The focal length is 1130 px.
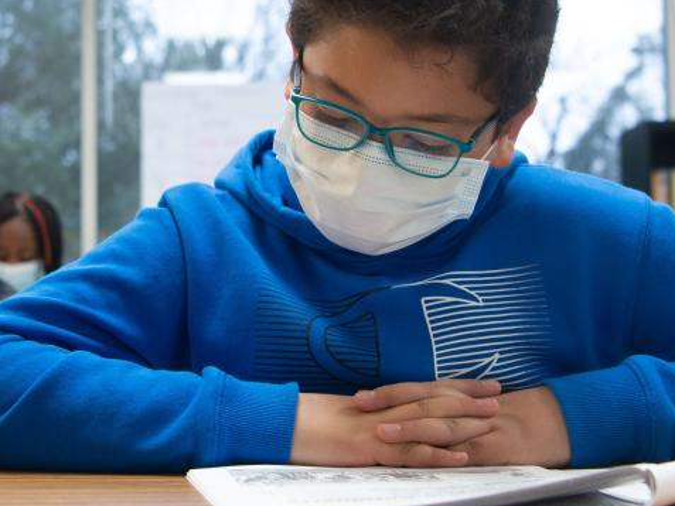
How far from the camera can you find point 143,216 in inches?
46.7

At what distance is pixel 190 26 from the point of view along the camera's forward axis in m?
5.35

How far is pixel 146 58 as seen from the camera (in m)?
5.32

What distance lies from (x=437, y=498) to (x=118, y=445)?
11.8 inches

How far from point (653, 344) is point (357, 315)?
33 centimetres

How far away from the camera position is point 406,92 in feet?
3.49

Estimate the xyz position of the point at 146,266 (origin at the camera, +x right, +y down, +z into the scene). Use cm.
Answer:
(-19, 1, 113)

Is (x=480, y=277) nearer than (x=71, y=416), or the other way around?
(x=71, y=416)

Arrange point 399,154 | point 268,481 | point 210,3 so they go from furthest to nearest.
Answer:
point 210,3 > point 399,154 > point 268,481

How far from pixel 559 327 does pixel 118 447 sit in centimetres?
51

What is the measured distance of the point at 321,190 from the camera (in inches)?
45.2

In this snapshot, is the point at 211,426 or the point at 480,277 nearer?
the point at 211,426

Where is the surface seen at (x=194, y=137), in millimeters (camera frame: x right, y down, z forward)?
(-667, -538, 5242)

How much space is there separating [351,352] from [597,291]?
0.92ft

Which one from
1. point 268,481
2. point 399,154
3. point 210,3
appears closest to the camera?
point 268,481

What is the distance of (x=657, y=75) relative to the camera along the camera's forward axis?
18.3 feet

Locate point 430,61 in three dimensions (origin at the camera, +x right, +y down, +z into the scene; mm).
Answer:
(87, -179, 1066)

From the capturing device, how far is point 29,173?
17.2 feet

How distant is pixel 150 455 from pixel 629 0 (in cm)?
509

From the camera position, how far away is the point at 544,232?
1.23 m

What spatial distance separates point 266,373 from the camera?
1.14 metres

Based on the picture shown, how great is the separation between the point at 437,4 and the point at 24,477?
0.56 metres

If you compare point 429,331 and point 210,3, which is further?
point 210,3
